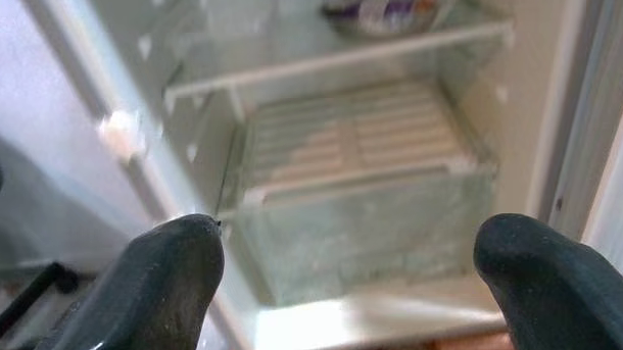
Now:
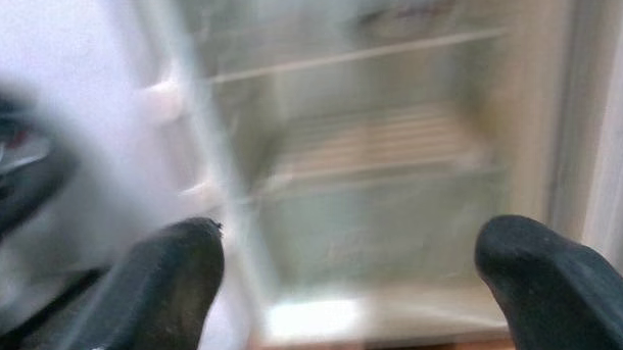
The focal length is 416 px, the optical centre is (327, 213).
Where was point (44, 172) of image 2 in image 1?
out of view
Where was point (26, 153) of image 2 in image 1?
out of view
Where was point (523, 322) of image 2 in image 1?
on the gripper
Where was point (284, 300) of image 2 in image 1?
[269, 307]
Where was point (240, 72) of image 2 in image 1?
[200, 89]
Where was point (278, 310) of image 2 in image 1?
[263, 319]
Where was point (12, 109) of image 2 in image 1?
out of view
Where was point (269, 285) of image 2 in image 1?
[252, 296]
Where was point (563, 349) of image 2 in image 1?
on the gripper
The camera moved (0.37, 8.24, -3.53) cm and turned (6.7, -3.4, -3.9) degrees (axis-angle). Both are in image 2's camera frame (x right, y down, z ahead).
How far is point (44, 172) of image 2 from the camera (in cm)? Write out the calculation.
Same point in image 1: out of view, so can't triangulate
Depth ≈ 85.2 cm
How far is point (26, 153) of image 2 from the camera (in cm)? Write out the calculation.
Same point in image 1: out of view, so can't triangulate
Depth ≈ 84.5 cm
